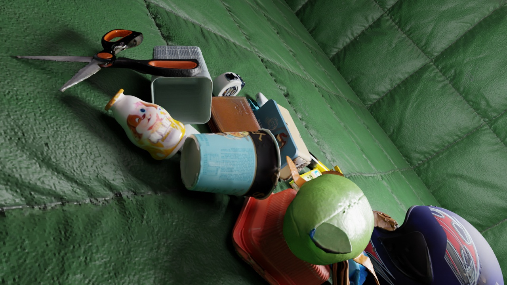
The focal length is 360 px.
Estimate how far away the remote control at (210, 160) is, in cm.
60.1
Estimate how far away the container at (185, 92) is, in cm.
58.9
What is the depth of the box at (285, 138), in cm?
79.4
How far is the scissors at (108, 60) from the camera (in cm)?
49.3
